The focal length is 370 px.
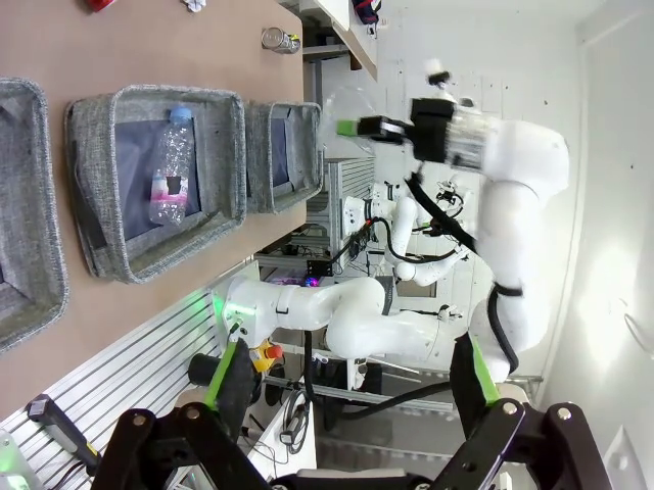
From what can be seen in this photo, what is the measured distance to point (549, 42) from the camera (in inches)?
107.69

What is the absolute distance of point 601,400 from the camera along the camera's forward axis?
2.04 m

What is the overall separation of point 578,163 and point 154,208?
12.030ft

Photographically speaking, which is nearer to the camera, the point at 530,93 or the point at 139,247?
the point at 139,247

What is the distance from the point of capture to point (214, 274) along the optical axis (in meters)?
0.66

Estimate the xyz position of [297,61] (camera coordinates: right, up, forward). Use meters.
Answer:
(-0.091, 0.517, 0.921)

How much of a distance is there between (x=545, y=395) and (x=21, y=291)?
435.2 cm

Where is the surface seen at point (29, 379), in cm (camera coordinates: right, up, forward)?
(-33.7, -14.3, 29.6)

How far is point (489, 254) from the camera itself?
0.49 m

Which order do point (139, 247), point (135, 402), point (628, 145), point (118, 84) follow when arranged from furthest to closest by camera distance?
1. point (628, 145)
2. point (135, 402)
3. point (139, 247)
4. point (118, 84)

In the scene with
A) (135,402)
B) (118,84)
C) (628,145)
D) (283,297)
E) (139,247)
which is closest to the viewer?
(118,84)

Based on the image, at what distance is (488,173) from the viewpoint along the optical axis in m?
0.47

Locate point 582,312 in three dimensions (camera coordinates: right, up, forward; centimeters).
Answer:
(223.7, -55.2, 274.1)

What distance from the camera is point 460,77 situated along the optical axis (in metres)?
3.14

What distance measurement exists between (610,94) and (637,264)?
142.6cm

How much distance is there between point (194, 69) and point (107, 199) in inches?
12.70

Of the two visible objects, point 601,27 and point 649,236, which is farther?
point 601,27

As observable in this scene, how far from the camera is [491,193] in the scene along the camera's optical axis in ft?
1.57

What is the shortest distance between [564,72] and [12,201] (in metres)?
3.93

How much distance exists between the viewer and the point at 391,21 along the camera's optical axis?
3190 millimetres

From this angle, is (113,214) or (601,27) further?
(601,27)

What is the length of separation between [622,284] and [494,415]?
279.7 centimetres

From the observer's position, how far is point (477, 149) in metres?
0.46
